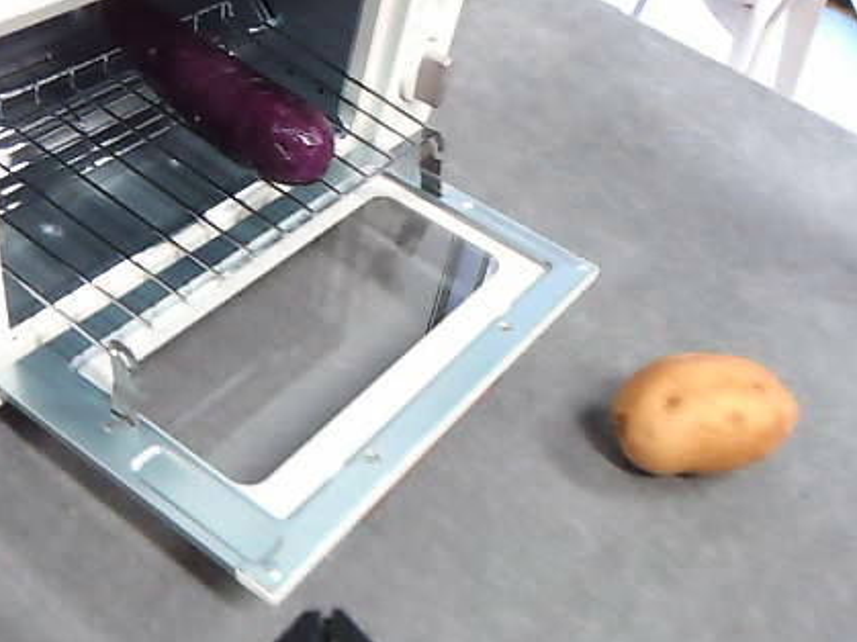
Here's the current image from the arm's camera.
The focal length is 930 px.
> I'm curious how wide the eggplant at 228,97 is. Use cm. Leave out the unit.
4.3
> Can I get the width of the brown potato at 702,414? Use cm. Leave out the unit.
6.3
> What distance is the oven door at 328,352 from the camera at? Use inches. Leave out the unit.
20.2
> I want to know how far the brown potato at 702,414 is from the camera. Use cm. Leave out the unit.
46.1
